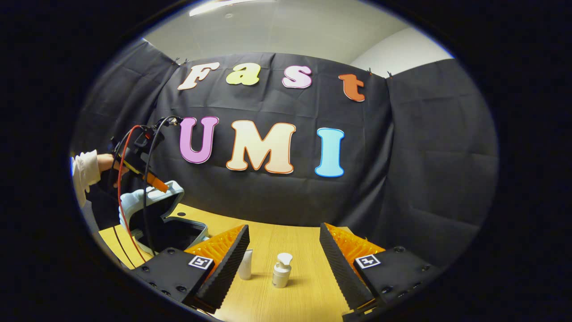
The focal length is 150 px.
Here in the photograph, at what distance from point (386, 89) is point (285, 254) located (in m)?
1.427

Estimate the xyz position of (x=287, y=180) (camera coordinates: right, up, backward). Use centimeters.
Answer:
(1.5, -9.6, -76.4)

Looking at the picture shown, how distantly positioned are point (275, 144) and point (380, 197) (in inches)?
30.56

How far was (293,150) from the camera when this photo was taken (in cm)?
77.6

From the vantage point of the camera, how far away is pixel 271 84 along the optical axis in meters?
0.804

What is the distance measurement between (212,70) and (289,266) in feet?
4.449

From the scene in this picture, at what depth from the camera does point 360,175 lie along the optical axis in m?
0.780

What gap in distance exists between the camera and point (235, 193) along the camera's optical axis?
770 mm

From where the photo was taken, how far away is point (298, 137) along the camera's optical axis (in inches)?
30.84

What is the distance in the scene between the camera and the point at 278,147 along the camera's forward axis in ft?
2.526

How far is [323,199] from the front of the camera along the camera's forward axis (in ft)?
2.517

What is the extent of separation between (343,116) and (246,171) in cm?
69.9

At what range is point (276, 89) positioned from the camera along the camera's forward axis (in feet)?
2.631

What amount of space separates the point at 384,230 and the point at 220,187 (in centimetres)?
107.5

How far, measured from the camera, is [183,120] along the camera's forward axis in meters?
0.742

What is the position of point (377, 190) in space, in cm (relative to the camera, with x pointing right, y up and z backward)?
(60.8, -18.9, -77.9)

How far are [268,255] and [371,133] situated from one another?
966 mm

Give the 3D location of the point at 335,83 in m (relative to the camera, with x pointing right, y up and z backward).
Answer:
(0.366, 0.666, -0.829)
